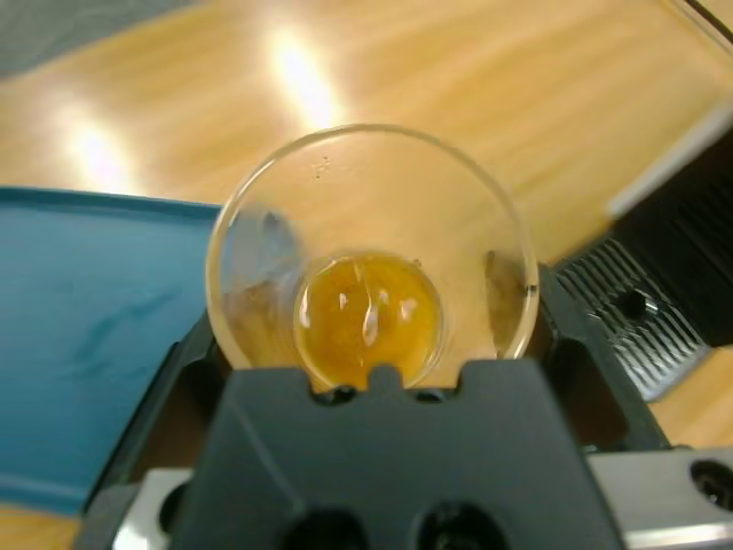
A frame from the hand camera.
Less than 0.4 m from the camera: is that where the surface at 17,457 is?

yes

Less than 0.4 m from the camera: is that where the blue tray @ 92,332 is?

yes

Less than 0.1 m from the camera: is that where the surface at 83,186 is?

no

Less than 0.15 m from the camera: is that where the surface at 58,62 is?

no

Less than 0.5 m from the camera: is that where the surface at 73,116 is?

yes

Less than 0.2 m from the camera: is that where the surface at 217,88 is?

no

